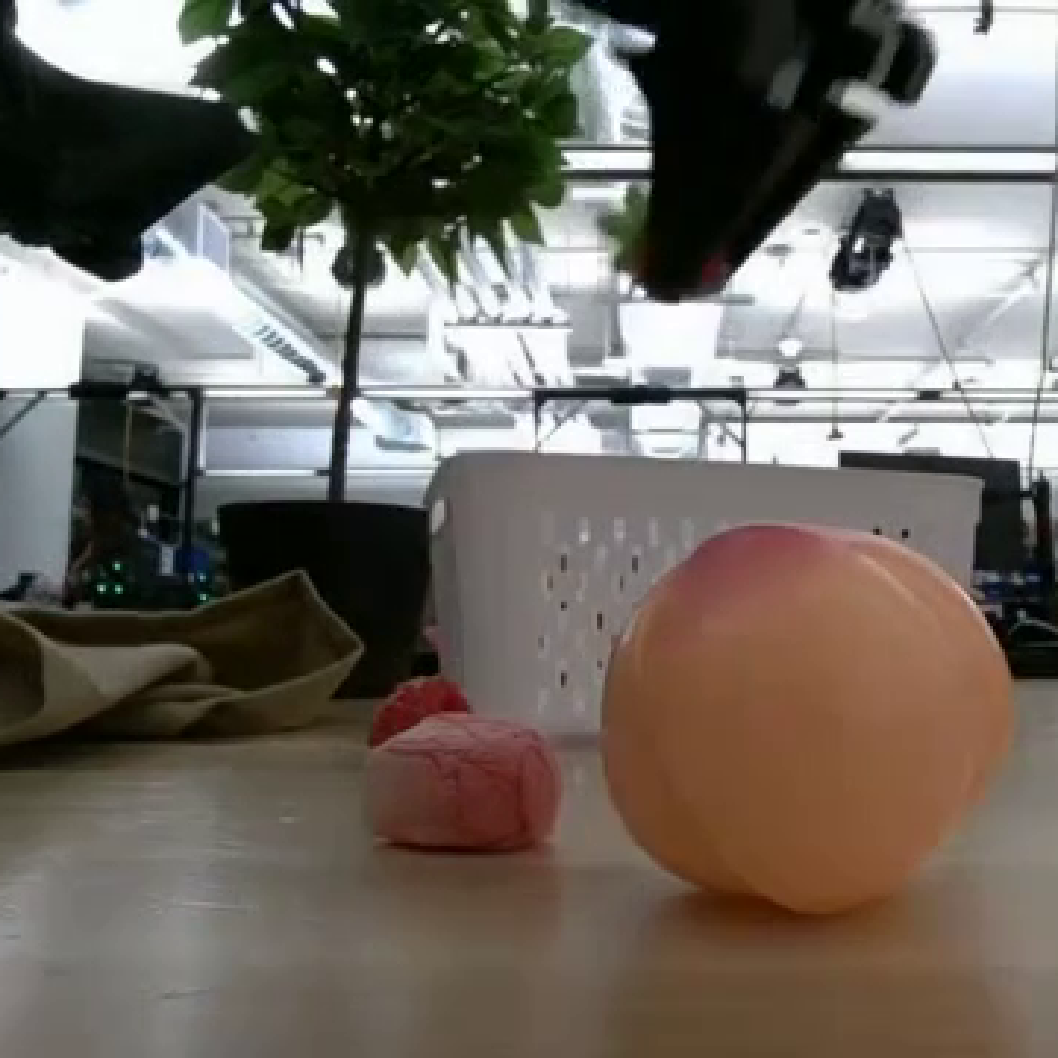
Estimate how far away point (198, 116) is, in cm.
39.6
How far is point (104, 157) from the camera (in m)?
0.380
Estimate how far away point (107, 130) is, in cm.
38.4
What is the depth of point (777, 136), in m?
0.263
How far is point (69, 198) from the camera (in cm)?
37.9
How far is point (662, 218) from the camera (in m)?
0.300
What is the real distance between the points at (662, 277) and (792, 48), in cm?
9.9
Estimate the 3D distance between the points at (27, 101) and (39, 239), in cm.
7.8
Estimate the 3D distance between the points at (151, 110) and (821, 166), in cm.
27.3
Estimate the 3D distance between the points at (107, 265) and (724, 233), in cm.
33.9
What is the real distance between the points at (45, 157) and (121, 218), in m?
0.063
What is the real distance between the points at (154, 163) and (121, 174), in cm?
1.3
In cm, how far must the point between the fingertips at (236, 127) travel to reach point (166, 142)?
3.5
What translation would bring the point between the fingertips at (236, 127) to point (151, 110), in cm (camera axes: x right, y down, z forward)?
-2.3, 0.4, -2.7
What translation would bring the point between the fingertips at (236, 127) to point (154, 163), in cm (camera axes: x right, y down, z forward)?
-2.3, 2.5, -2.4
